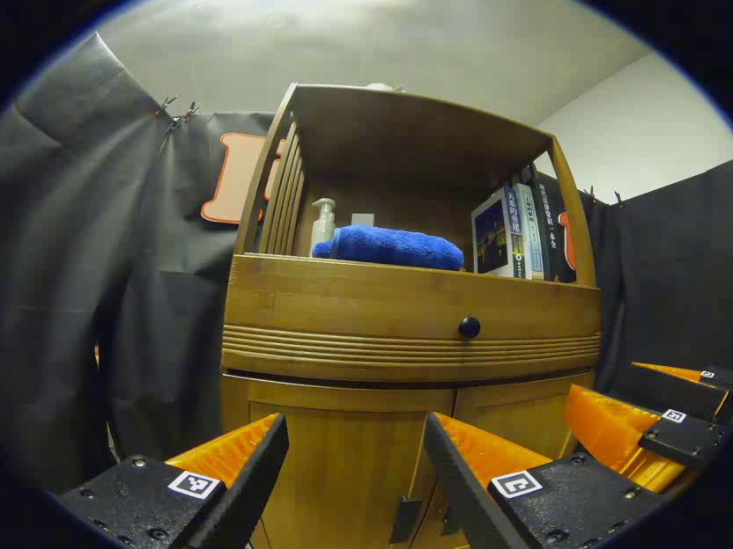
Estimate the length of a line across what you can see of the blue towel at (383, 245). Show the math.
Actual size ≈ 16.8 cm
Edge pixels: (331, 240), (462, 253)
Size in pixels = √((462 − 331)² + (253 − 240)²) = 132 px
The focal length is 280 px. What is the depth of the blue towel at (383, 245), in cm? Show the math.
Distance from the camera = focal length × actual size ÷ size in pixels = 280 × 16.8 ÷ 132 = 35.6 cm
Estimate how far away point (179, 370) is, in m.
0.541
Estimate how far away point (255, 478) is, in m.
0.082
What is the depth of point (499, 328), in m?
0.302
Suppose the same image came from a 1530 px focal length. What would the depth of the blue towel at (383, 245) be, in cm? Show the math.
Distance from the camera = focal length × actual size ÷ size in pixels = 1530 × 16.8 ÷ 132 = 194.7 cm
